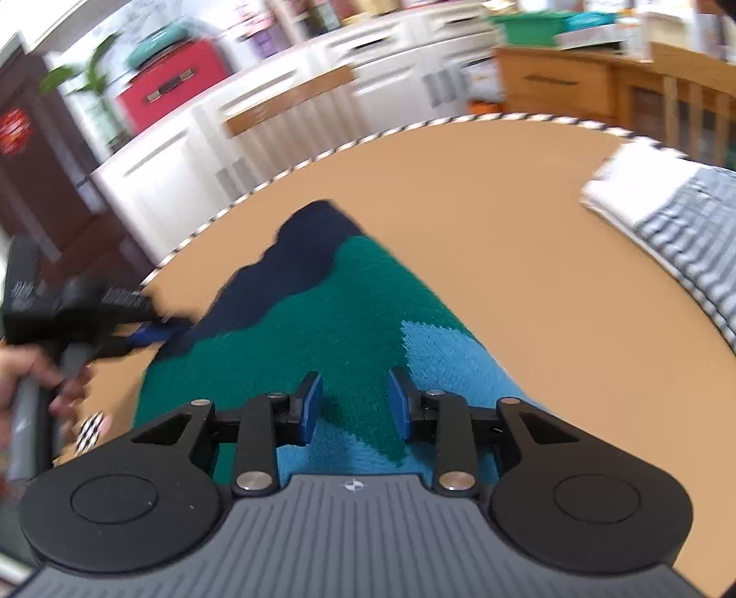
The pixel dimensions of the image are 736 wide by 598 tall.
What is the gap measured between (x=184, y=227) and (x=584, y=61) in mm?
1379

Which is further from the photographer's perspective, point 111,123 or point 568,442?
point 111,123

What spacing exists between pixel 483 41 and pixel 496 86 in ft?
1.293

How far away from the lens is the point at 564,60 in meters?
0.586

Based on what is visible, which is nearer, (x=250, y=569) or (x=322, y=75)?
(x=250, y=569)

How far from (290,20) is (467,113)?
0.808 m

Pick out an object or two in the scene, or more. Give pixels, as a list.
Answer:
- tan table (528,257)
- folded striped cloth (680,229)
- knitted garment (331,322)

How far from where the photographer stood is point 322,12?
3.063ft

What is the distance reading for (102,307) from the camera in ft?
0.732

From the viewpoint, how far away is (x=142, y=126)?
898 mm

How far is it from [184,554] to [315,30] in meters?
1.453

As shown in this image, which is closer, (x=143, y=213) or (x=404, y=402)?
(x=404, y=402)

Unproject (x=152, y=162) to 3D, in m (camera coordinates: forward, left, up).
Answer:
(0.966, 0.746, 0.510)

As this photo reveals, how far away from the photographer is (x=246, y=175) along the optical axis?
1126mm

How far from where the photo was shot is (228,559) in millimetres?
37

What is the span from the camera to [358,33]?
0.954 meters

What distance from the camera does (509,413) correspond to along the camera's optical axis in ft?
0.270

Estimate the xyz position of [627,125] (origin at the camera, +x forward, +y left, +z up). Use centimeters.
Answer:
(56.6, -64.4, 44.4)
